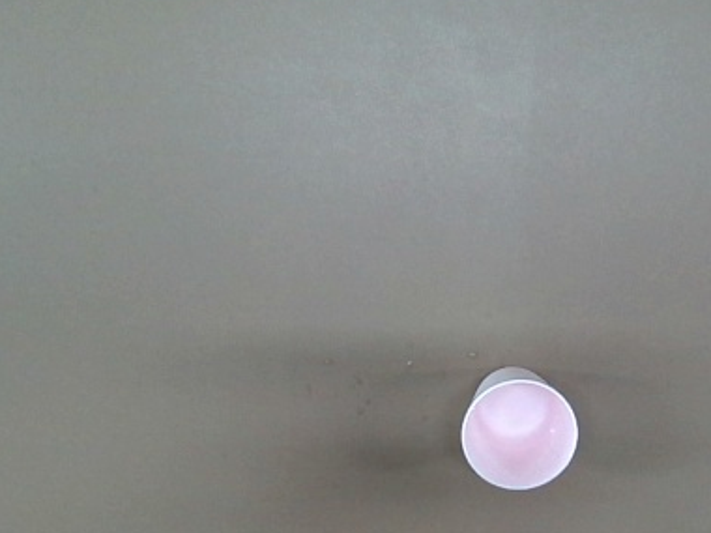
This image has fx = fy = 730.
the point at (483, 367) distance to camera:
0.55 m
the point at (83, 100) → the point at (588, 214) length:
0.38 m
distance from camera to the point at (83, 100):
0.58 m
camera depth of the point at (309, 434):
0.57 m
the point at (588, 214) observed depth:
0.53 m
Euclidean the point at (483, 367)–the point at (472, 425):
0.05 m
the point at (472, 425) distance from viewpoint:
0.51 m
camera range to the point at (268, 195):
0.56 m
